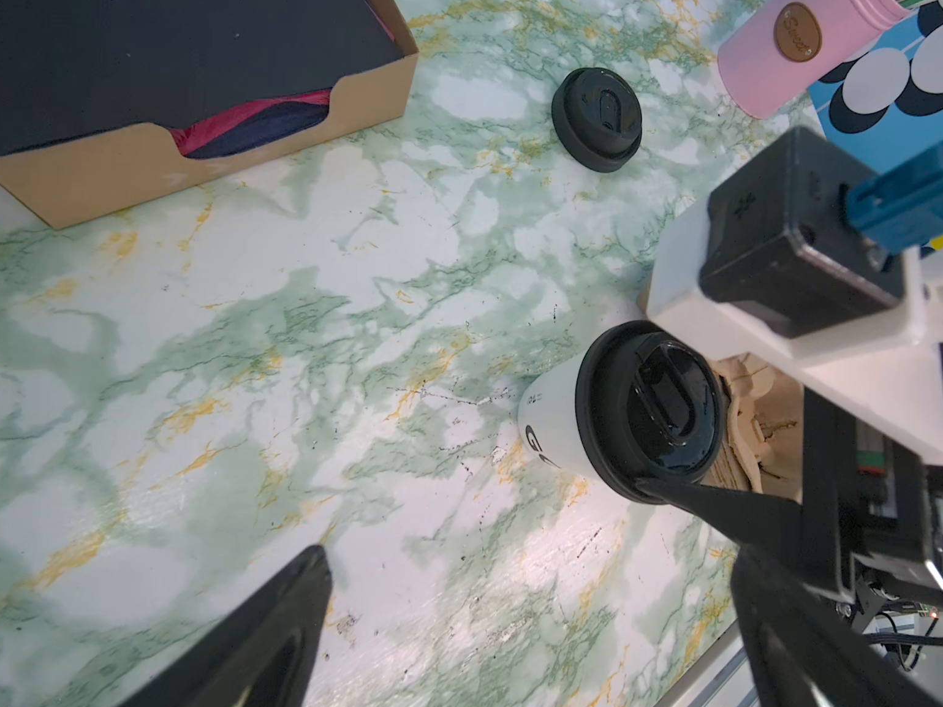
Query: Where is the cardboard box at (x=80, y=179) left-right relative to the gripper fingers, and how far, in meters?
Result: left 0.204 meters
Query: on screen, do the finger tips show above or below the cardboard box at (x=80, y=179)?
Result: below
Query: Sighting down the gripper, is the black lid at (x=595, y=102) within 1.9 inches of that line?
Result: no
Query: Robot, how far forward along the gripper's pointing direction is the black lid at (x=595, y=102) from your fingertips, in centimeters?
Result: about 34.8 centimeters
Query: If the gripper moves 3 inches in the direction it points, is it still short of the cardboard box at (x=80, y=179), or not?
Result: yes
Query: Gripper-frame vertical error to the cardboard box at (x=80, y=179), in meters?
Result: up 0.062 meters
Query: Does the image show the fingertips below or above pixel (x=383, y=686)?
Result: above
